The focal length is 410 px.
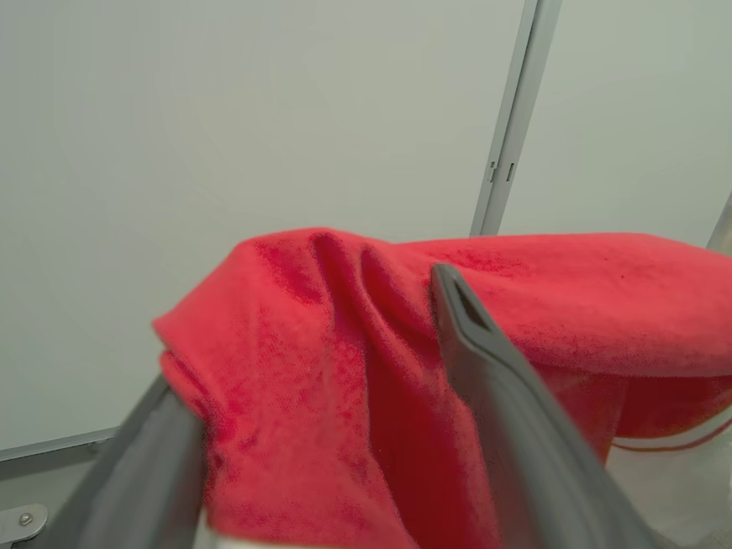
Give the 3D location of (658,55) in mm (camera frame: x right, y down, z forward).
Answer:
(588, -438, 817)

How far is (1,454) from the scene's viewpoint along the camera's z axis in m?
0.53

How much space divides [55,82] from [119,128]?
72 mm

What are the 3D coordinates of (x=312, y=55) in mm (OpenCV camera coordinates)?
(-66, -276, 496)

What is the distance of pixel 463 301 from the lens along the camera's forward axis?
9.2cm

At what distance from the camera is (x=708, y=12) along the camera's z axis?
83.0cm

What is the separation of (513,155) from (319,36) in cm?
43.1

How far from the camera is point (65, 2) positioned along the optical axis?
13.92 inches

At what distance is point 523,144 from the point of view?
2.480 ft

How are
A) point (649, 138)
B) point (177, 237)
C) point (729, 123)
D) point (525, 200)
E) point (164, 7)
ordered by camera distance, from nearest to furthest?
point (164, 7) < point (177, 237) < point (525, 200) < point (649, 138) < point (729, 123)

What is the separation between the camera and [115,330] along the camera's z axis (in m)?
0.54

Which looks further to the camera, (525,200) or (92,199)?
(525,200)

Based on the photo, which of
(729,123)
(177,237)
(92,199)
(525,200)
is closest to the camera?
(92,199)

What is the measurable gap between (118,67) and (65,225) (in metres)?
0.19

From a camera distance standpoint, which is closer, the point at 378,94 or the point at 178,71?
the point at 178,71

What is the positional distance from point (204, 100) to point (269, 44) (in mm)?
102

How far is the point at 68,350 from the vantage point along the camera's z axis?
0.52 m

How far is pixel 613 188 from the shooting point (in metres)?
0.94

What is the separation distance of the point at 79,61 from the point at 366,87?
343 mm

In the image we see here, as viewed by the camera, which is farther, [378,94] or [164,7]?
[378,94]

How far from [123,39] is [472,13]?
470 millimetres

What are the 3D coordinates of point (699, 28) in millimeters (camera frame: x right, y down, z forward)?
(697, -512, 839)

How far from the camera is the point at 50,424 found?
0.55 m
